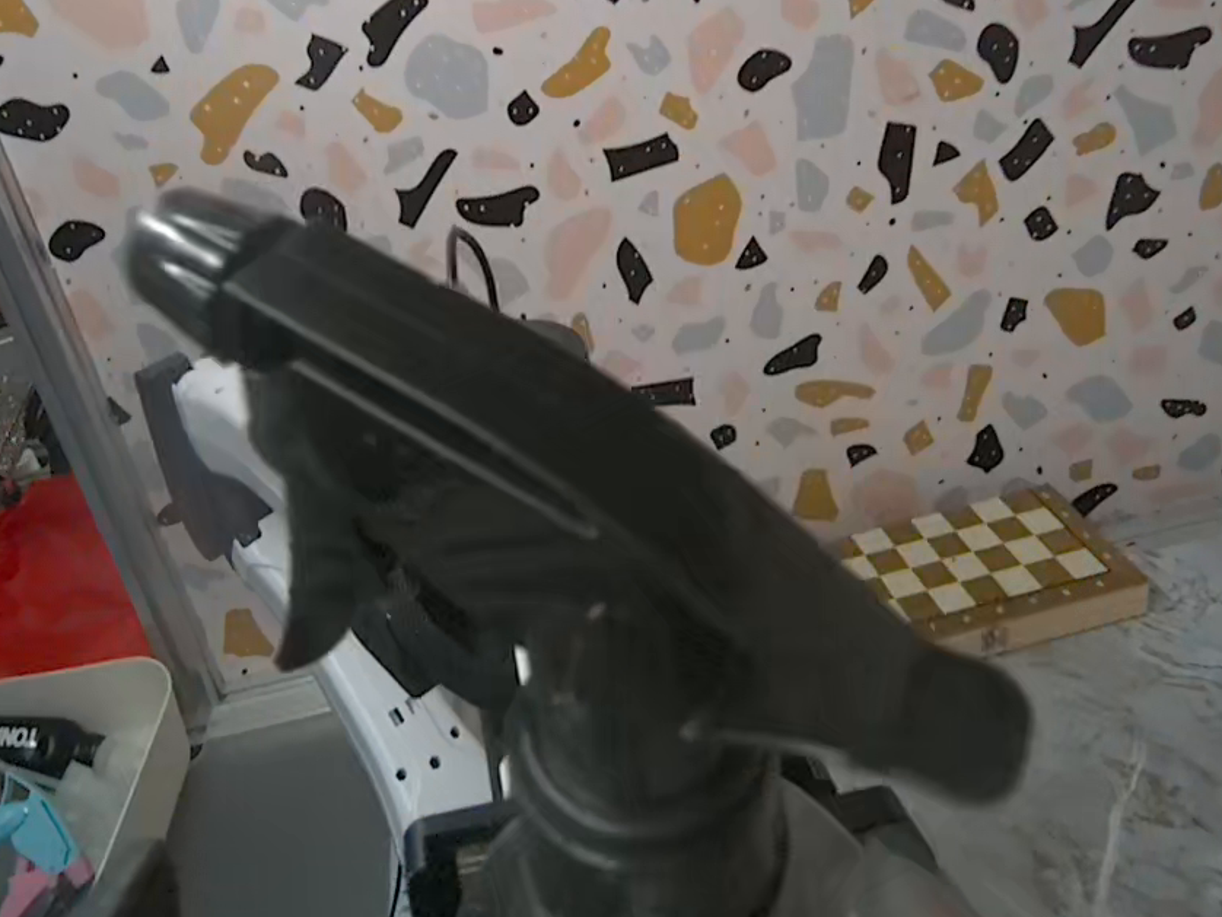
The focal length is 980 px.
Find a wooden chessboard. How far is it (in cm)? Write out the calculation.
Pixel: (999, 575)
Edge pixels: (976, 504), (1015, 647)
Size in pixels = √((1015 - 976)² + (647 - 504)²) = 148 px
Real size ≈ 11.9 cm
Depth = focal length · real size / size in pixels = 980 · 11.9 / 148 = 78.8 cm
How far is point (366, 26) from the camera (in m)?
0.66
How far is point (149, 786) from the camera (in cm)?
68.3
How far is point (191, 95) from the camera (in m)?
0.66
